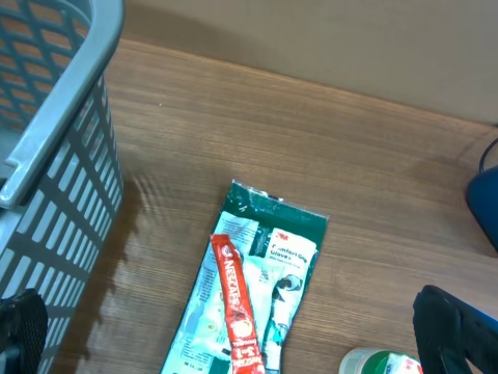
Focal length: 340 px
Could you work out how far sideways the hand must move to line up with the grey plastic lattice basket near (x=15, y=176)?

Probably 10.5 cm to the left.

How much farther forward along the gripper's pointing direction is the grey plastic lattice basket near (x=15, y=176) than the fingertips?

7.3 cm from the fingertips.

